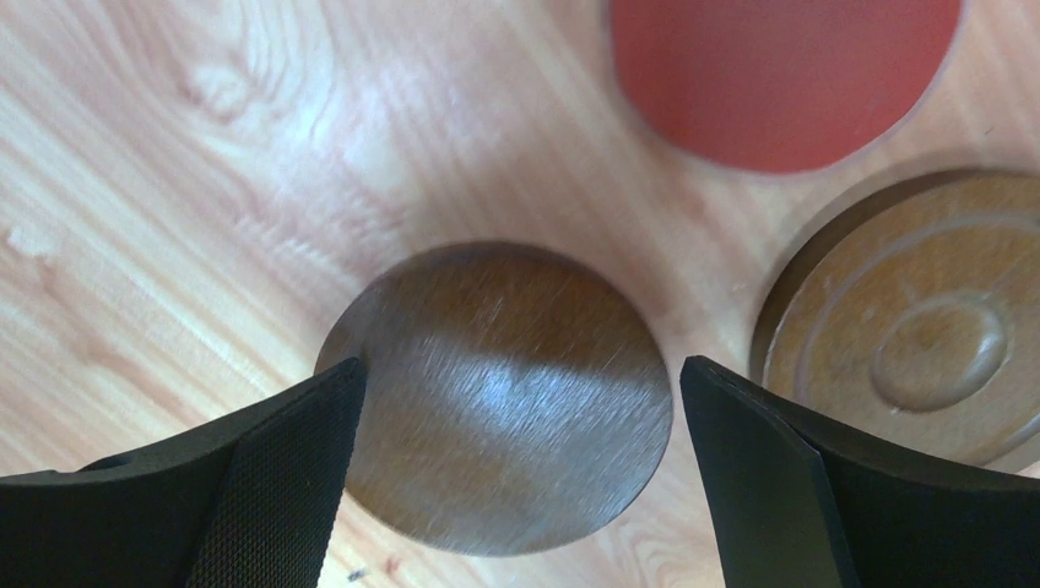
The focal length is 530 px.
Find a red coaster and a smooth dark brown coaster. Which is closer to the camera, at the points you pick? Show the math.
Red coaster: pixel (786, 74), depth: about 13.4 cm
Smooth dark brown coaster: pixel (504, 392), depth: about 15.8 cm
Comparison: 13.4 < 15.8
Closer to the camera: red coaster
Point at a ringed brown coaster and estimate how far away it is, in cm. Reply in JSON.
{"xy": [908, 325], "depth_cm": 15.5}
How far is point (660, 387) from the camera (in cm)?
15.9
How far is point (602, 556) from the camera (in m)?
0.197
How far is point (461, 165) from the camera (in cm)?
14.4
